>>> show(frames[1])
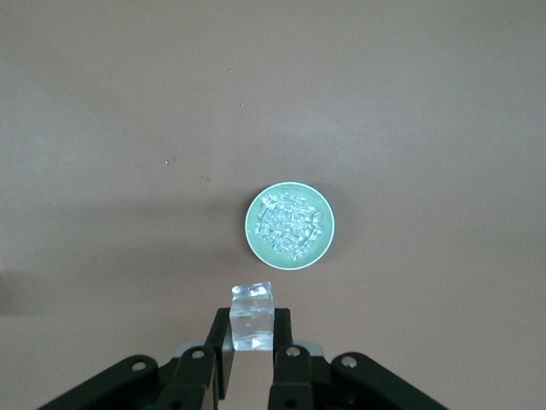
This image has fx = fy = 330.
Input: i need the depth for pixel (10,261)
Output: 0.558 metres
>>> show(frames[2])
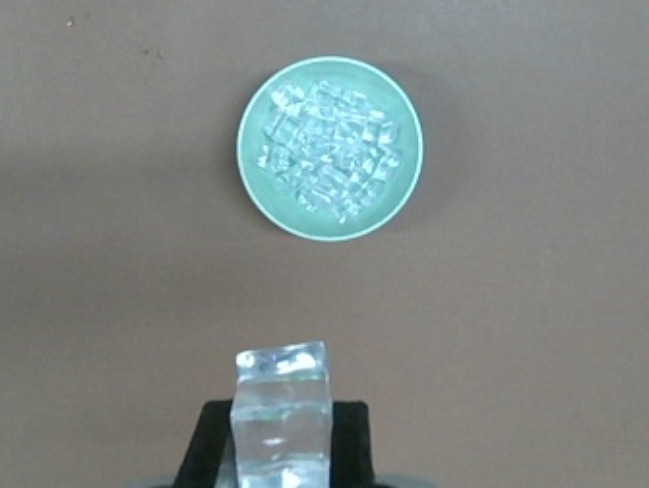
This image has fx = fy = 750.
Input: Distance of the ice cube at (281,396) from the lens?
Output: 0.155 metres
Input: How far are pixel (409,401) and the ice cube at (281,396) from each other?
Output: 0.504 metres
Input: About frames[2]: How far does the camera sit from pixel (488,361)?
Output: 0.634 metres
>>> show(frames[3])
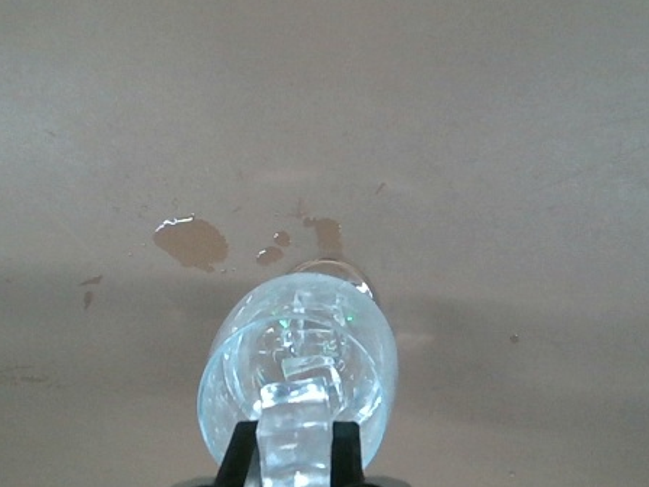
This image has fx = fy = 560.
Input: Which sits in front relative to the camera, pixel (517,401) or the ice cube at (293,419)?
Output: the ice cube at (293,419)
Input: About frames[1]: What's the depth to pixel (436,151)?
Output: 0.535 metres
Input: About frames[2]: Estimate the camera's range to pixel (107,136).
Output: 0.587 metres
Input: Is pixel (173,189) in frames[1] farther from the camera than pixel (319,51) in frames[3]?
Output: yes
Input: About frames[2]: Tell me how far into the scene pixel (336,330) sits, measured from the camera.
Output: 0.627 metres
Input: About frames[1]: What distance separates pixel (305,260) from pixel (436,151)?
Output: 0.277 metres
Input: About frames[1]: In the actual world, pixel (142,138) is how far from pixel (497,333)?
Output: 0.691 metres
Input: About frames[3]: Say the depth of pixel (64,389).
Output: 0.395 metres
